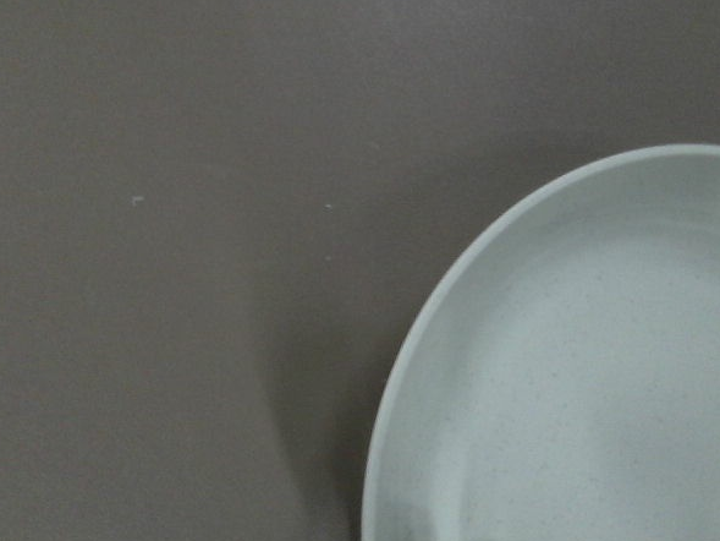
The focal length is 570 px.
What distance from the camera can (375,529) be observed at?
142 mm

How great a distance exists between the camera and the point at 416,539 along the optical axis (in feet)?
0.489

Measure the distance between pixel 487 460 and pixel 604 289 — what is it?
0.060 m

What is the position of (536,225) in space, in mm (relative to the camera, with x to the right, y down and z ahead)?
(48, -12, 154)

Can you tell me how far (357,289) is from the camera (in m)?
0.161

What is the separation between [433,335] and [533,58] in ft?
0.307

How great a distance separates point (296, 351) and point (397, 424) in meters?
0.034

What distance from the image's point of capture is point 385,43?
168 mm

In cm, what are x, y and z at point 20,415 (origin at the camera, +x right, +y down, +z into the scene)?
(-8.5, 3.6, 14.4)

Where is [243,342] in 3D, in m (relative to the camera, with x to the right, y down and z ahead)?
(-0.031, 0.019, 0.155)

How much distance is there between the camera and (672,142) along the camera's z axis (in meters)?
0.183

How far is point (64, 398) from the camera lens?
146 mm

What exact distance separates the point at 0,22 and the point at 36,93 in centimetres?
2.1

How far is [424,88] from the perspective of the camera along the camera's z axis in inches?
6.66

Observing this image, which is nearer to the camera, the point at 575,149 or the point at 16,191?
the point at 16,191

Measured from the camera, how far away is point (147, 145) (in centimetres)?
15.4

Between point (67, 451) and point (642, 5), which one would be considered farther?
point (642, 5)

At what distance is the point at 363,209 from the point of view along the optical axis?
0.163 metres

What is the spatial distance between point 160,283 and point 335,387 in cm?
5.5

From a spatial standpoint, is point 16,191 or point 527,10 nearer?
point 16,191

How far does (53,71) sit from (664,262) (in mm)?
179
